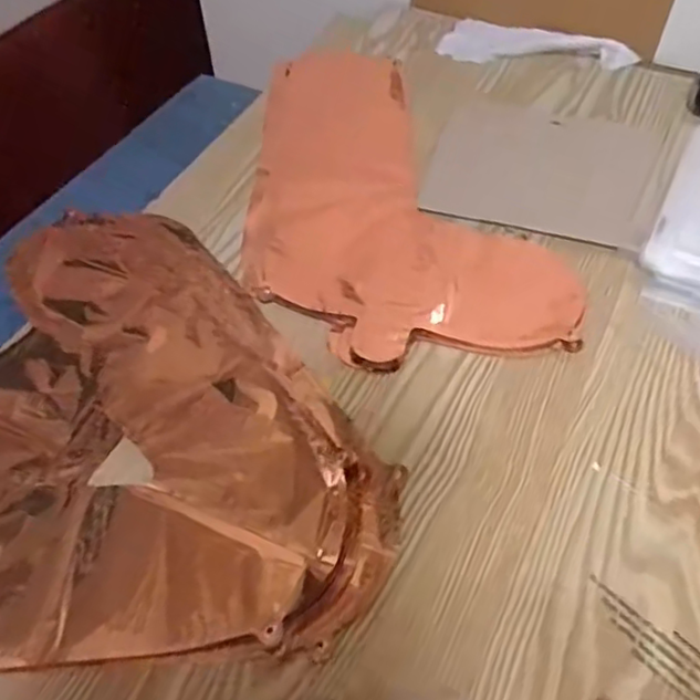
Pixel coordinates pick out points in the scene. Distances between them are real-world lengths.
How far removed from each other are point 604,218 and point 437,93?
0.224m

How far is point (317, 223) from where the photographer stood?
60.0 cm

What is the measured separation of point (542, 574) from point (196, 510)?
0.210 m

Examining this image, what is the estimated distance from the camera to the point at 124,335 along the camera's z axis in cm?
53.6

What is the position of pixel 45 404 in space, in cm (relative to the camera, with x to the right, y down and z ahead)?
(-21.6, 3.7, 49.2)

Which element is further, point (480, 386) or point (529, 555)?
point (480, 386)

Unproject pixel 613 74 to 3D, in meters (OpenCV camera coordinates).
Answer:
(0.274, -0.291, 0.736)

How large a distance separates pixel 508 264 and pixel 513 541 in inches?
9.05

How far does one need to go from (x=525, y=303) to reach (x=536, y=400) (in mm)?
86

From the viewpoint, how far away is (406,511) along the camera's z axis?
1.444 ft

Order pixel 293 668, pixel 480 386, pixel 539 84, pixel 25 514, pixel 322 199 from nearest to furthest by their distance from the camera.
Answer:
pixel 293 668, pixel 25 514, pixel 480 386, pixel 322 199, pixel 539 84

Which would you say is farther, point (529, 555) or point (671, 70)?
point (671, 70)

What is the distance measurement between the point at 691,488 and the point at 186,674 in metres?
0.319

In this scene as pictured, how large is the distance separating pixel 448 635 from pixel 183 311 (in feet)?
0.996

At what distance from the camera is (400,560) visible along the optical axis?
425 millimetres

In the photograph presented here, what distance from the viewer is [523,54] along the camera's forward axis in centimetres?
75.5

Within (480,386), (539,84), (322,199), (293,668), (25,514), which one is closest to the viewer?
(293,668)

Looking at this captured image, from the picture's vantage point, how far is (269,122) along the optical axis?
698mm

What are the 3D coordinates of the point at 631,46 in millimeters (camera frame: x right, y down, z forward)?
(298, -324, 744)

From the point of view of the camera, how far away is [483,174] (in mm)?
648

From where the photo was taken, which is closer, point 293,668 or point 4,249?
point 293,668

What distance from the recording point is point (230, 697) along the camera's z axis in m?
0.382

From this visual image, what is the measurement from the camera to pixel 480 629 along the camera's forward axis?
40.2cm
